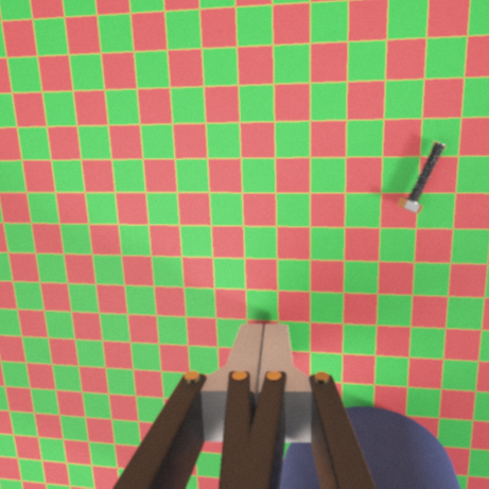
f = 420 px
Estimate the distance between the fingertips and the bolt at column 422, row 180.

From the fingertips, the distance to the bolt at column 422, row 180 comes to 9.0 cm.

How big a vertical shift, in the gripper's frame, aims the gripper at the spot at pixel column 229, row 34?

In the end effector frame, the vertical misalignment between the approach axis and the spot at pixel column 229, row 34 is 12.0 cm up.

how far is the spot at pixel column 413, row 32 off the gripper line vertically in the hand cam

In the eye-in-hand camera, the up/down gap between the gripper's aim and the spot at pixel column 413, row 32 is 11.9 cm up.

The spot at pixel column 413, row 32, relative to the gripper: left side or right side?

The spot at pixel column 413, row 32 lies to the gripper's right.

